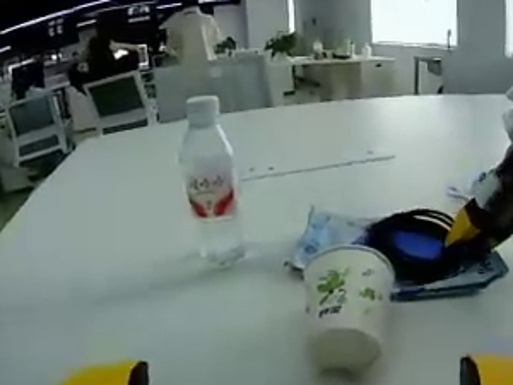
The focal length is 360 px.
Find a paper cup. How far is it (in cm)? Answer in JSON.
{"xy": [349, 278], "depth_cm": 25.6}
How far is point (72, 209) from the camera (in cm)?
53.1
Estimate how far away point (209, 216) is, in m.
0.341
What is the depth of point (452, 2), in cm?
294.1
